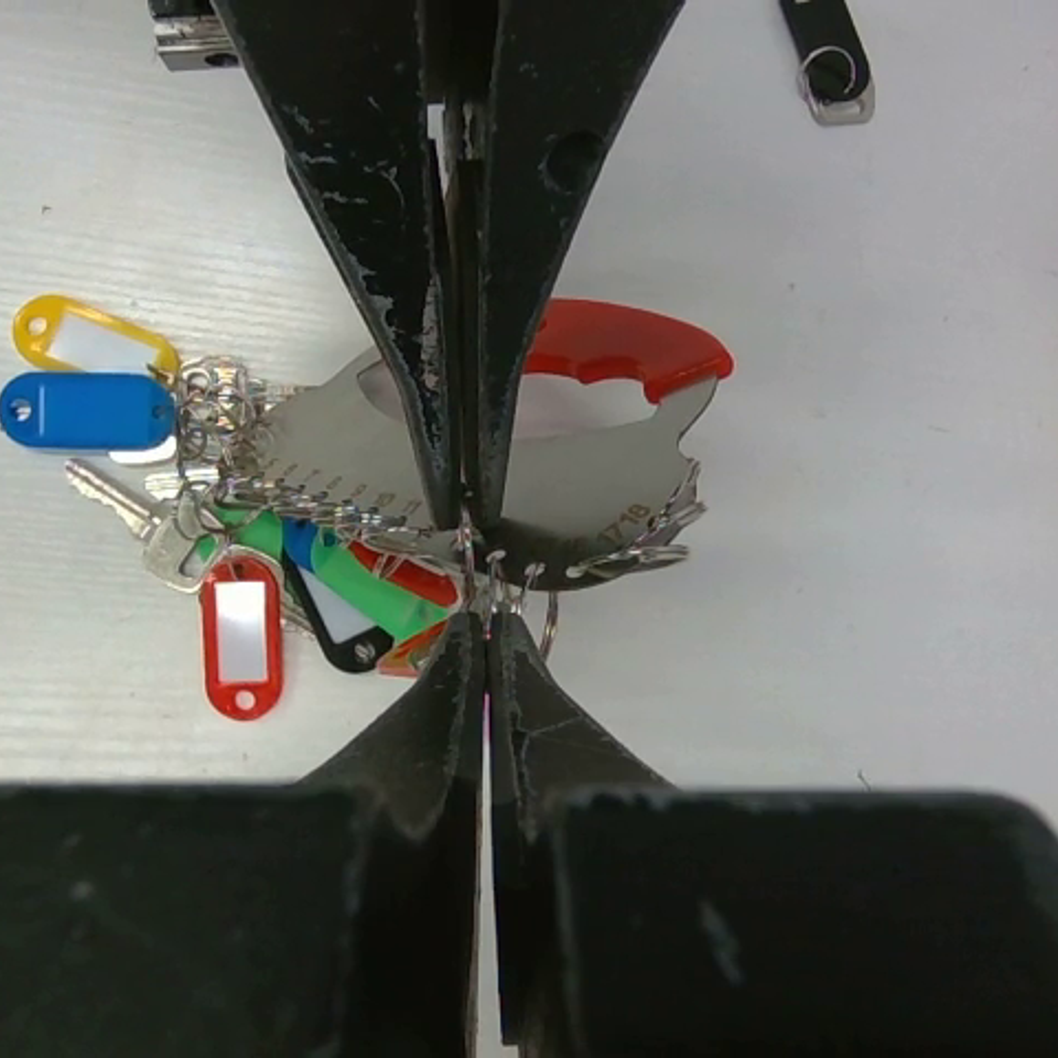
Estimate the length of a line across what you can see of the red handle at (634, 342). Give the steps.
True size ≈ 1.6 cm
Endpoints: (626, 378), (642, 311)
Apparent size = √((642 − 626)² + (378 − 311)²) = 69 px
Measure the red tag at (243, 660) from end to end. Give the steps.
True size ≈ 4.8 cm
Endpoints: (238, 556), (246, 719)
Apparent size = √((246 − 238)² + (719 − 556)²) = 163 px
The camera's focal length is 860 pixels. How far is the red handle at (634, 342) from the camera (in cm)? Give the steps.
Depth = focal length × true size ÷ apparent size = 860 × 1.6 ÷ 69 = 19.9 cm
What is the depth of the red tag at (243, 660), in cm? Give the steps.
Depth = focal length × true size ÷ apparent size = 860 × 4.8 ÷ 163 = 25.3 cm
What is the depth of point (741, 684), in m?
0.279
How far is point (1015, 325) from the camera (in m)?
0.297
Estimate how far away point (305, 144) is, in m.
0.096
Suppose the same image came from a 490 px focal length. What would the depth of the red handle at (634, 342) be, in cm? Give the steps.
Depth = focal length × true size ÷ apparent size = 490 × 1.6 ÷ 69 = 11.4 cm
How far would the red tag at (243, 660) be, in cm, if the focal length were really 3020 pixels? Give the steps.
Depth = focal length × true size ÷ apparent size = 3020 × 4.8 ÷ 163 = 88.9 cm
